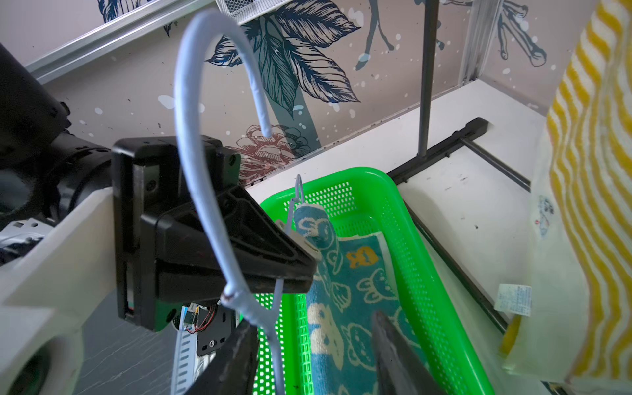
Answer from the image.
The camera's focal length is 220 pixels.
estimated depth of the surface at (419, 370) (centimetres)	6
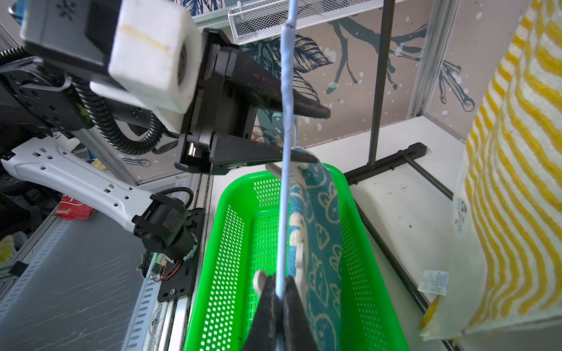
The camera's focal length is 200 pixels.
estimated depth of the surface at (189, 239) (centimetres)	44
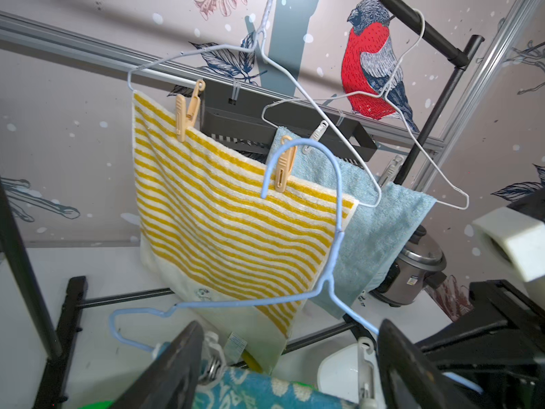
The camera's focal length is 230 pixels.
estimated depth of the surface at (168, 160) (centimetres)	34
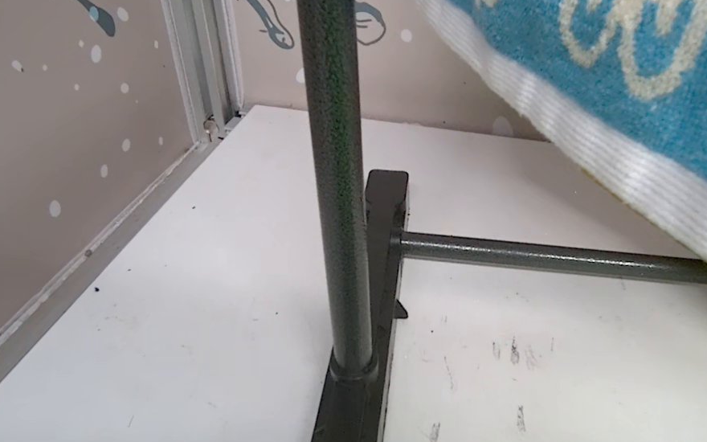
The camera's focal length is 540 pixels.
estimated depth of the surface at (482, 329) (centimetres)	28
